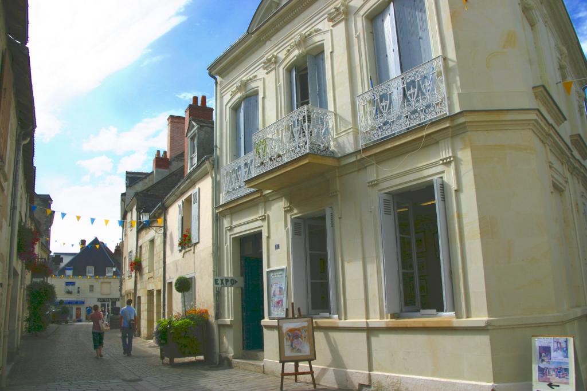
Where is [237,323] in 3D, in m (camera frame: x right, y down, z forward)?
(-1.29, 2.97, 11.29)

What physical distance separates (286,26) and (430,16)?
397cm

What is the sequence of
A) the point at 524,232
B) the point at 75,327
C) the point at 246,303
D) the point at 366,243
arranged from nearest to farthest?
1. the point at 524,232
2. the point at 366,243
3. the point at 246,303
4. the point at 75,327

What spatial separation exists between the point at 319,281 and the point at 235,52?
19.9 feet

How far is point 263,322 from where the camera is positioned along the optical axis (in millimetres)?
10203

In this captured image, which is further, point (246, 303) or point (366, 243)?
point (246, 303)

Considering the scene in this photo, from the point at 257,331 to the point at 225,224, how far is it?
2685mm

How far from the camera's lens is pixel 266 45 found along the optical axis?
36.8 feet

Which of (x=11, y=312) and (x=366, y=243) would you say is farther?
(x=11, y=312)

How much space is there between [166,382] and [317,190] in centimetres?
467

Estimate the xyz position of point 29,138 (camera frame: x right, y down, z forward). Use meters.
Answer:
(-5.90, -1.28, 10.90)

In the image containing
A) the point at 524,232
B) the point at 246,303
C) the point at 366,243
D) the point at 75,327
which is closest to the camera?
the point at 524,232

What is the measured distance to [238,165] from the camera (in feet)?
37.3

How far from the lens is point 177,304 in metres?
15.5

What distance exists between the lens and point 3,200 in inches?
344

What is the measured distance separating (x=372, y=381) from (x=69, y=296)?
2102 inches

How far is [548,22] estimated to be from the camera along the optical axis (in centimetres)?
957

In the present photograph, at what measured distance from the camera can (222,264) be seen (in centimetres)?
1202

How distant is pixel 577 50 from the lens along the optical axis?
36.9ft

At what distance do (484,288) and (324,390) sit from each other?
317 cm

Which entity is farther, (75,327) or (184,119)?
(75,327)

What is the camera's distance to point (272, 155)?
9508 mm

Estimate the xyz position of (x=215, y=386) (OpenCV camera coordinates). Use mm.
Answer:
(-1382, 3372, 8609)
